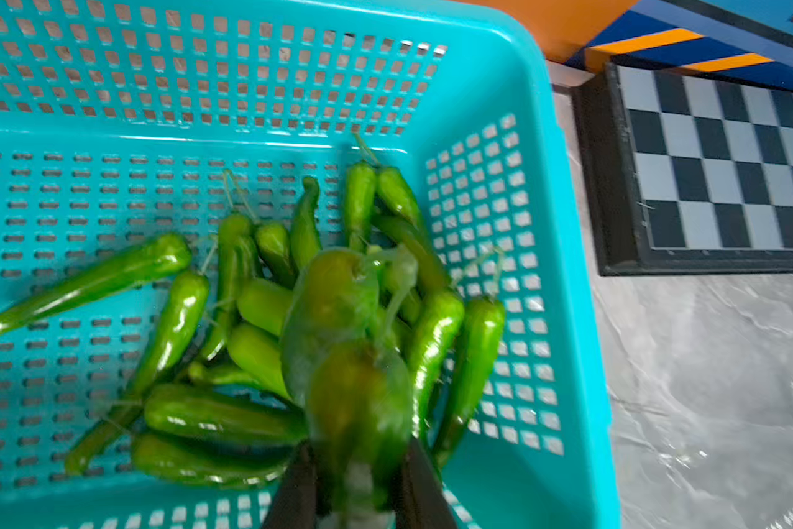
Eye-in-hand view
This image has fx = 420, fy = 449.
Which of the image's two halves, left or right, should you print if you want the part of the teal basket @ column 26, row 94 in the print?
left

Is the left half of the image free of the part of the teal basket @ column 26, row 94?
no

